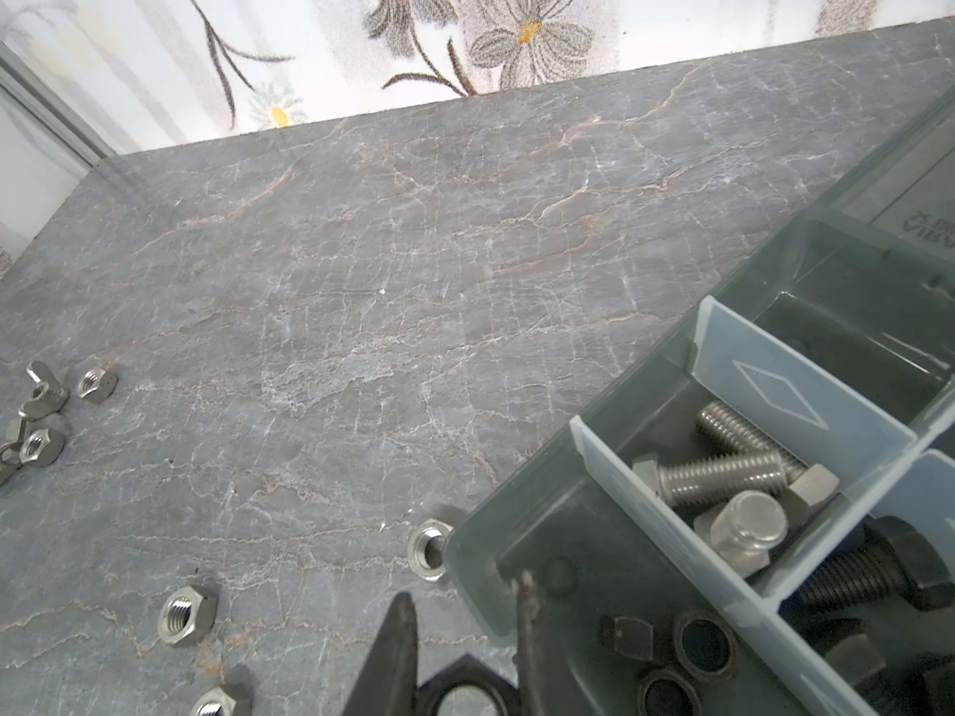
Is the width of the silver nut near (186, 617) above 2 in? no
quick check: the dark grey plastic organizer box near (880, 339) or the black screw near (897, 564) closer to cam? the black screw
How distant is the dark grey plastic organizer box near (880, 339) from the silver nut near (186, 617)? about 35.0 cm
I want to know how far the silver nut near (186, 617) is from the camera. about 22.7 cm
